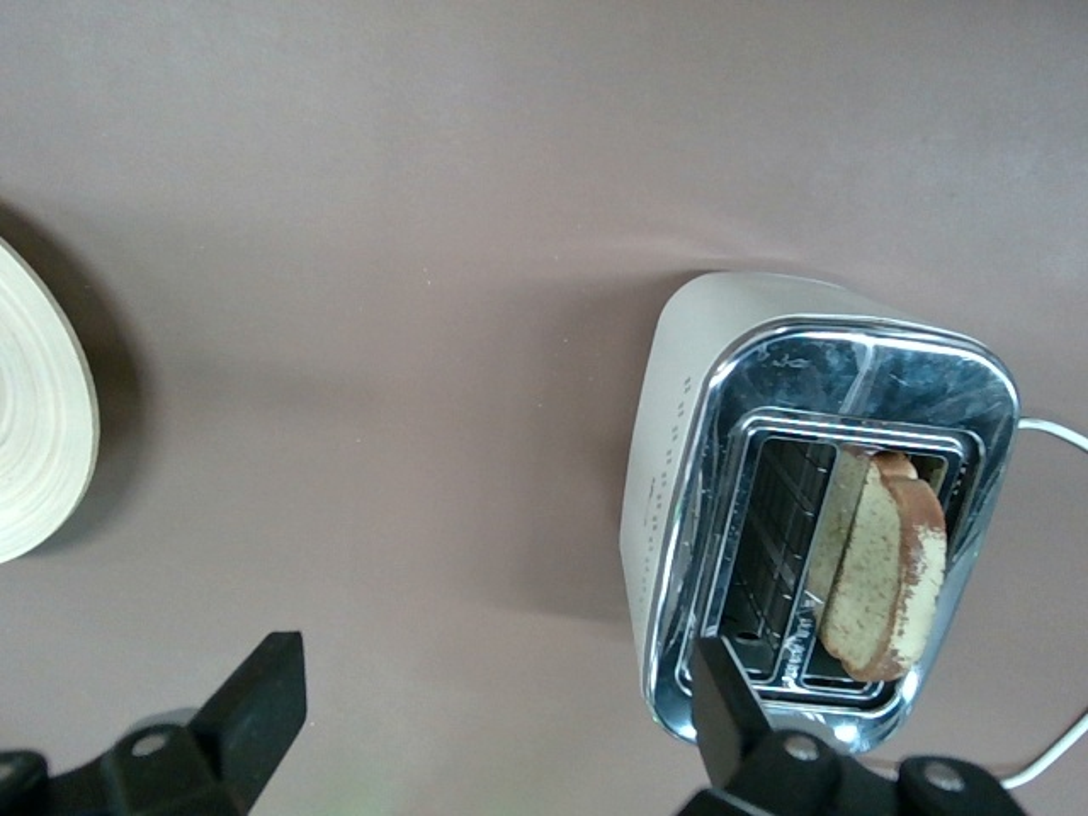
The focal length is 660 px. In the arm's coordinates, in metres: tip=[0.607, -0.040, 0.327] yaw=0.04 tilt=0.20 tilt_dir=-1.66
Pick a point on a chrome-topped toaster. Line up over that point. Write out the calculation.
Chrome-topped toaster: pixel (672, 493)
Spot straight below the gripper: (539, 352)
Error right in the image ≈ 0.070 m
Error up in the image ≈ -0.034 m
Image right, in the arm's axes = (cos(yaw), sin(yaw)) = (cos(0.04), sin(0.04)) = (0.999, 0.040)
Image up, in the arm's axes = (-sin(yaw), cos(yaw)) = (-0.040, 0.999)
Move = error right * image right + error up * image up = 0.070 * (0.999, 0.040) + (-0.034) * (-0.040, 0.999) = (0.071, -0.031) m
New position = tip + move = (0.607, -0.040) + (0.071, -0.031) = (0.678, -0.071) m
Distance to move = sqrt(0.071^2 + (-0.031)^2) = 0.077 m
Lined up to begin with (within 0.02 m)? 0.077 >= 0.02, so no
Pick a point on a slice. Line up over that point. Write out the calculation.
Slice: pixel (876, 561)
Spot straight below the gripper: (539, 352)
Error right in the image ≈ 0.156 m
Error up in the image ≈ -0.049 m
Image right, in the arm's axes = (cos(yaw), sin(yaw)) = (cos(0.04), sin(0.04)) = (0.999, 0.040)
Image up, in the arm's axes = (-sin(yaw), cos(yaw)) = (-0.040, 0.999)
Move = error right * image right + error up * image up = 0.156 * (0.999, 0.040) + (-0.049) * (-0.040, 0.999) = (0.158, -0.043) m
New position = tip + move = (0.607, -0.040) + (0.158, -0.043) = (0.765, -0.083) m
Distance to move = sqrt(0.158^2 + (-0.043)^2) = 0.164 m
Lined up to begin with (within 0.02 m)? 0.164 >= 0.02, so no
